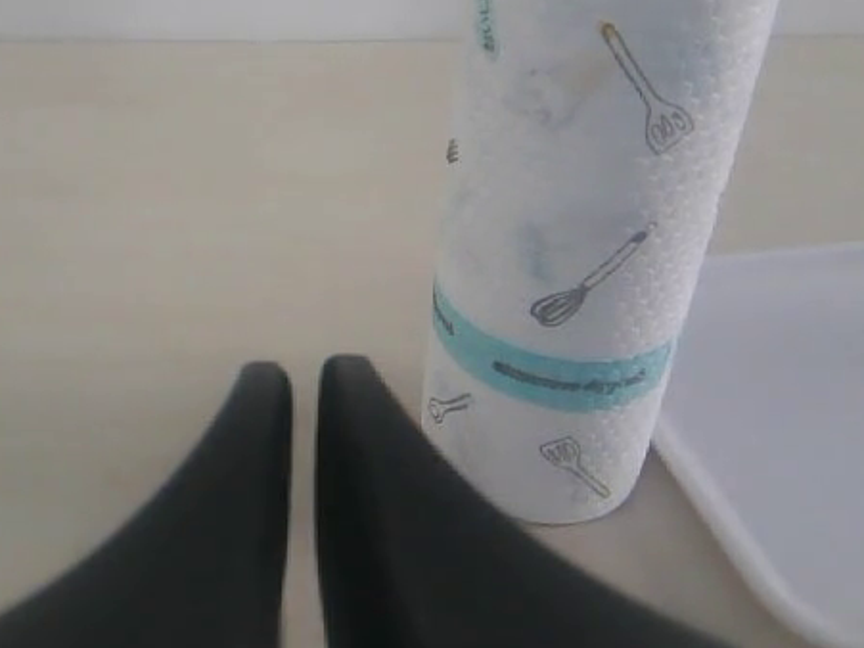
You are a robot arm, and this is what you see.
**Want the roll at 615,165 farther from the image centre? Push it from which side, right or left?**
left

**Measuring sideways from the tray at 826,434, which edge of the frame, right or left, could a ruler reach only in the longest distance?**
left

